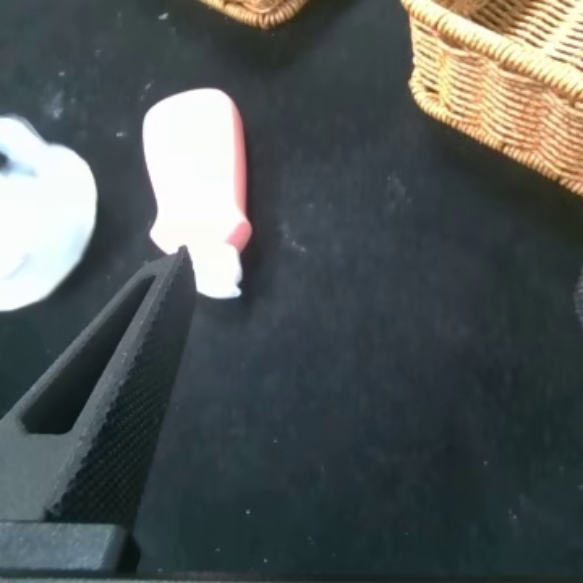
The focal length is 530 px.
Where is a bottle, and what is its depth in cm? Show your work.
Location: (193, 122)
Endpoints: (157, 198), (245, 191)
Span in the image = √((245 − 157)² + (198 − 191)²) = 88 px
Actual span ≈ 4.8 cm
Depth = focal length × actual span / span in the image = 530 × 4.8 / 88 = 28.9 cm
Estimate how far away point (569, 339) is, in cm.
23.4
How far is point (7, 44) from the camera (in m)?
0.376
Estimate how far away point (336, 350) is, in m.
0.253
